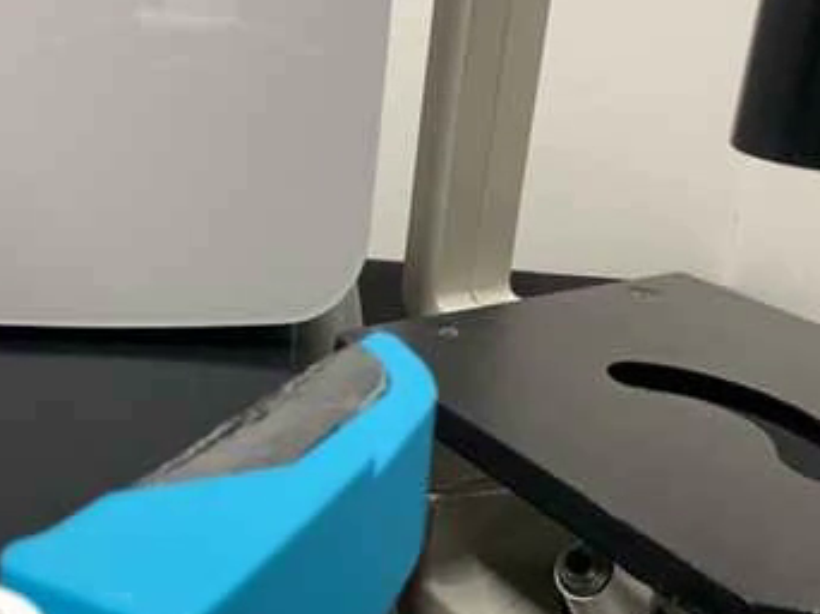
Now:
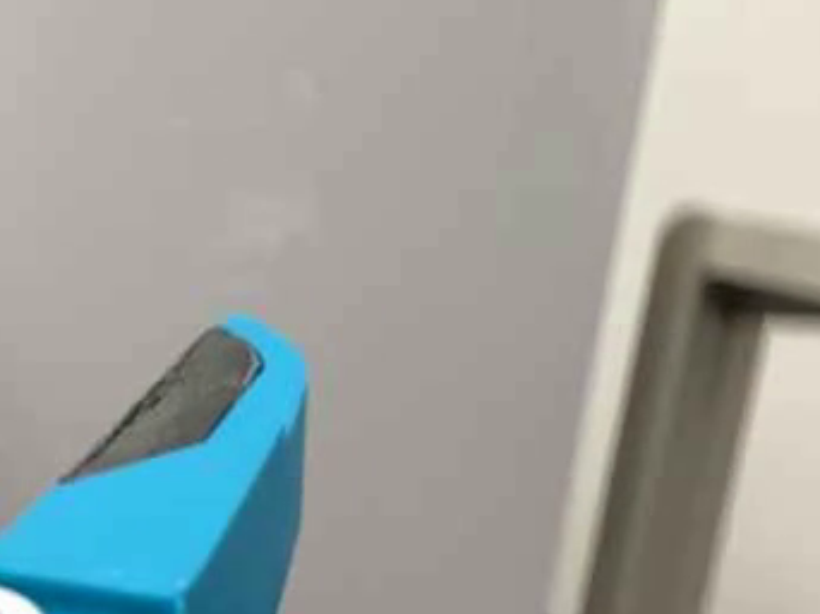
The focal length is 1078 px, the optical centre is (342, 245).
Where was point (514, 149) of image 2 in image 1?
out of view
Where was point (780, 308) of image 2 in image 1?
out of view
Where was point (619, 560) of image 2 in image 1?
[447, 58]
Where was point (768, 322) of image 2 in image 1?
out of view
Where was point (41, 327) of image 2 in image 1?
out of view
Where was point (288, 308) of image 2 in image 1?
out of view
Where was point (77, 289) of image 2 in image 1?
out of view
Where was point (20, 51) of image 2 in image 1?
out of view
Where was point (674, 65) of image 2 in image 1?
out of view
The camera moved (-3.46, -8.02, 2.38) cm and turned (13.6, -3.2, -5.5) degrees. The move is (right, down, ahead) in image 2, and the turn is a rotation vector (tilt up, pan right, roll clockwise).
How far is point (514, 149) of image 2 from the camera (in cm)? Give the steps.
Same point in image 1: out of view, so can't triangulate
Estimated depth ≈ 34.1 cm
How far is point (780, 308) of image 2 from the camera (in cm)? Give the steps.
Same point in image 1: out of view, so can't triangulate
Estimated depth ≈ 36.2 cm
